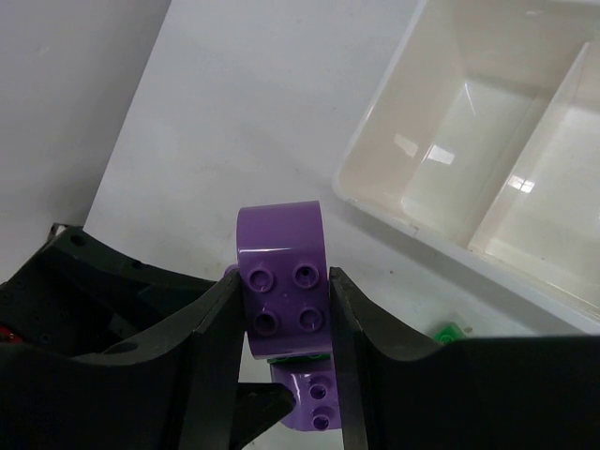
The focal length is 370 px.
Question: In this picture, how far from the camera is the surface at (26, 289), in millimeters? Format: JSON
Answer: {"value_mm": 168}

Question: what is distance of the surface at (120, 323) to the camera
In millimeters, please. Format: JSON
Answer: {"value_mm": 196}

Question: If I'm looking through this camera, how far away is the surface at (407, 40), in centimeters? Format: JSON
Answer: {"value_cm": 22.2}

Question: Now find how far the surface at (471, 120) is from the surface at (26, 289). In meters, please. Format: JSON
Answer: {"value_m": 0.302}

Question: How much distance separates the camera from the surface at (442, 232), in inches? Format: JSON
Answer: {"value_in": 11.2}

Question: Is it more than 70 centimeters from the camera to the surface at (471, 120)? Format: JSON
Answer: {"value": false}

